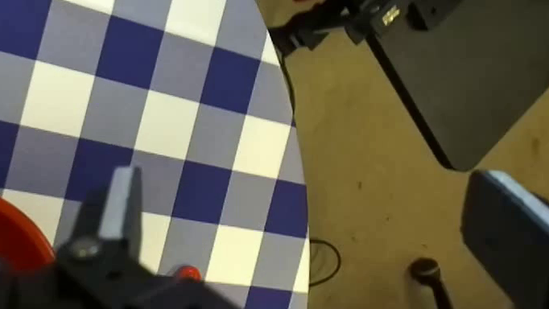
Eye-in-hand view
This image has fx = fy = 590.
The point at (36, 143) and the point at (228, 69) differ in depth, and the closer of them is the point at (36, 143).
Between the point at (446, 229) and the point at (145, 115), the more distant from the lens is the point at (446, 229).
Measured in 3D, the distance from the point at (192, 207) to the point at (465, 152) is twenty-six centimetres.
